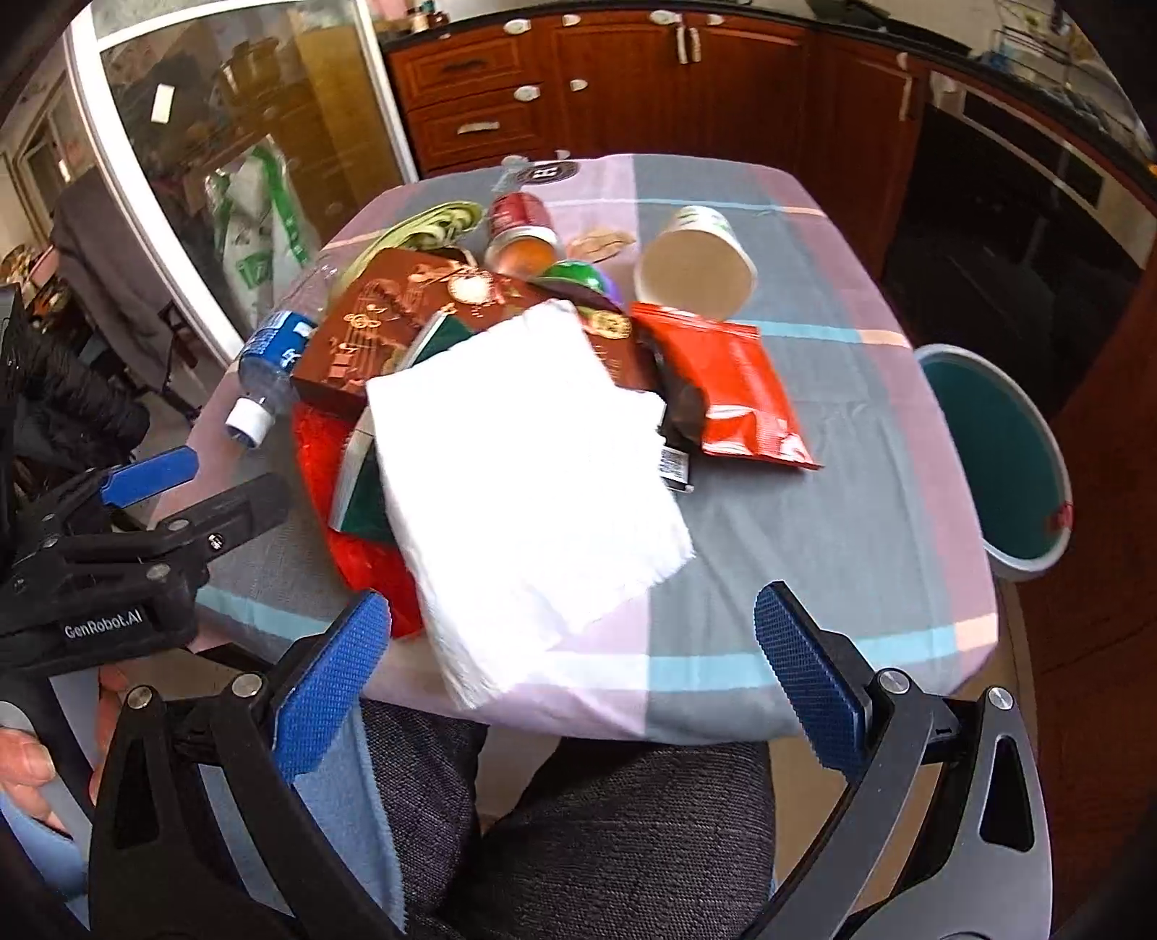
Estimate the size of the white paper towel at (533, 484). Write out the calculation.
Real span: about 12.8 cm
Edges: (483, 334), (583, 633)
Span in pixels = sqrt((583 - 483)^2 + (633 - 334)^2) = 315 px
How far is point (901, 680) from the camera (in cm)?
6.0
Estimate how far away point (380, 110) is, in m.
0.871
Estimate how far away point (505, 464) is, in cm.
16.4
